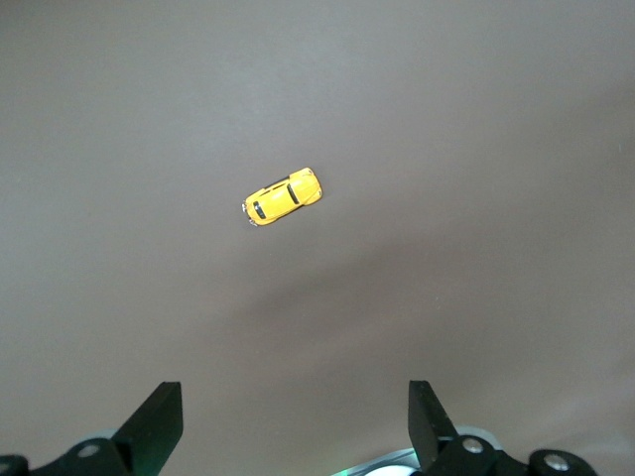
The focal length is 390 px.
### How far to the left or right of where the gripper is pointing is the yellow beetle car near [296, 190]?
Left by 2.3 cm

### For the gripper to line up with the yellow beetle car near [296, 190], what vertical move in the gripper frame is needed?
Up by 10.0 cm

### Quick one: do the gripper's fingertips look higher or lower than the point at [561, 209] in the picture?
Lower

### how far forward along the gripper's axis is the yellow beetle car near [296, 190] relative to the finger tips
~36.2 cm

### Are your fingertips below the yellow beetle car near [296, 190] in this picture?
Yes

